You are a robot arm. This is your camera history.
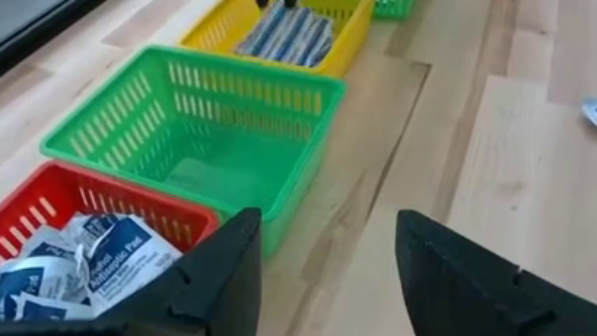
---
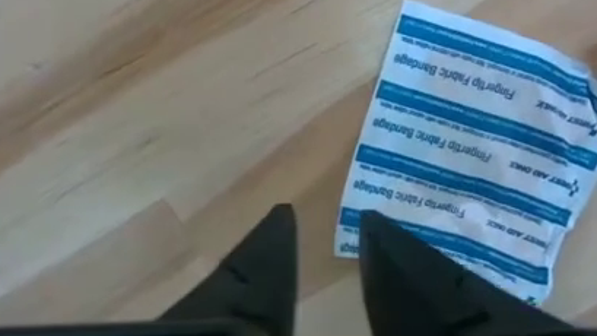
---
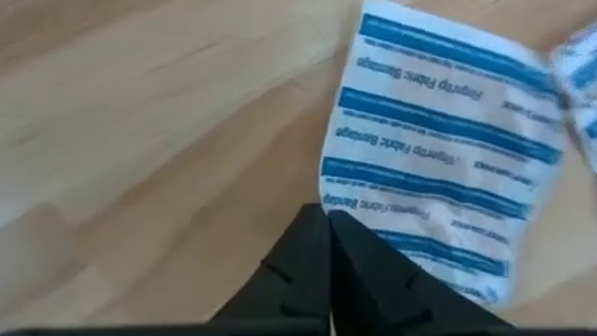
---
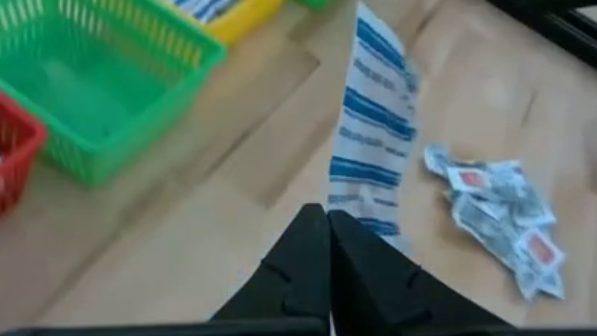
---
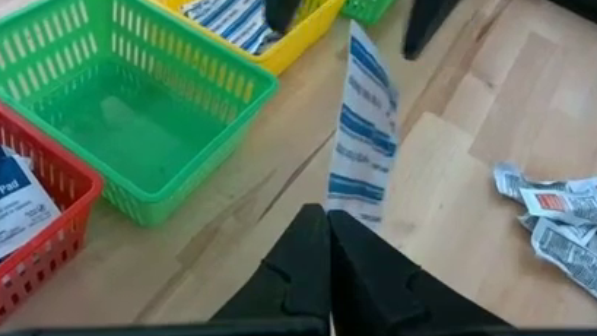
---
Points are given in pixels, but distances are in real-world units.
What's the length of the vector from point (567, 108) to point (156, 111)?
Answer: 35.0cm
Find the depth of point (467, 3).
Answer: 49.5cm
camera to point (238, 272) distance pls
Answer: 26.6cm
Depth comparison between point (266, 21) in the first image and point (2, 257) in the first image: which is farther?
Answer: point (266, 21) in the first image
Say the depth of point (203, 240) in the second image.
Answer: 12.3cm
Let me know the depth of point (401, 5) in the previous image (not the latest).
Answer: 50.4cm
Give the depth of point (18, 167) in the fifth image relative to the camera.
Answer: 21.7cm
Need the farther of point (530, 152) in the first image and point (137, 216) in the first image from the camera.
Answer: point (530, 152) in the first image
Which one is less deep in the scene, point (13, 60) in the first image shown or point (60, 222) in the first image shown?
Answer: point (60, 222) in the first image shown
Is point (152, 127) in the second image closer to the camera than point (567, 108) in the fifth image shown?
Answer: yes
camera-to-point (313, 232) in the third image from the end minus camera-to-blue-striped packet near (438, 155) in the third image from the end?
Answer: -2.2cm
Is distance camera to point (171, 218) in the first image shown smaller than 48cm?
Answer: yes
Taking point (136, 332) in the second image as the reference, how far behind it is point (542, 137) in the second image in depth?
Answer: 7.9cm
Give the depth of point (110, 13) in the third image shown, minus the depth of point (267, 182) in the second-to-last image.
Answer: -22.0cm
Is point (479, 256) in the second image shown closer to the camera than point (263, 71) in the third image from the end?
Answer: no
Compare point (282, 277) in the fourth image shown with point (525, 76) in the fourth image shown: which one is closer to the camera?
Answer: point (282, 277) in the fourth image shown
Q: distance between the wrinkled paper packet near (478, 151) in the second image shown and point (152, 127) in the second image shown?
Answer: 8.0cm
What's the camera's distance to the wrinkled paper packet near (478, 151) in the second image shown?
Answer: 11.6cm
